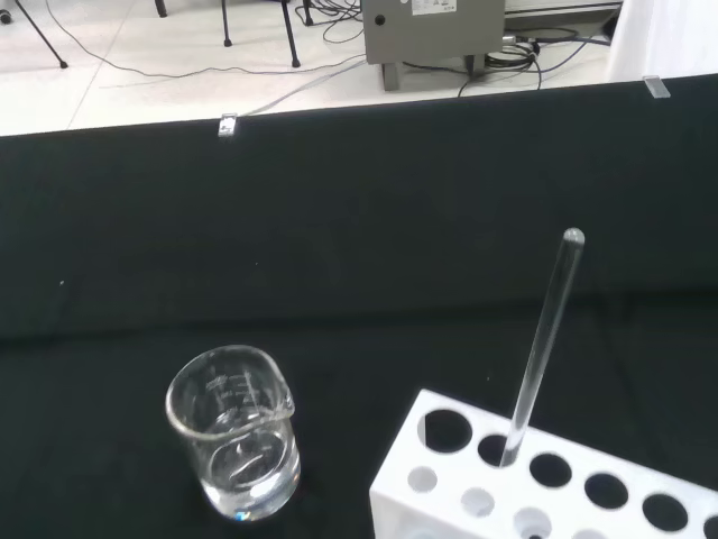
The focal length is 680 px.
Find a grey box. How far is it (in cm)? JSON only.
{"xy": [433, 27], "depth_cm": 218.5}
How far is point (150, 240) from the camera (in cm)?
66.5
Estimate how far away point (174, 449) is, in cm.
49.0
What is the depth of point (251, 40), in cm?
264.9
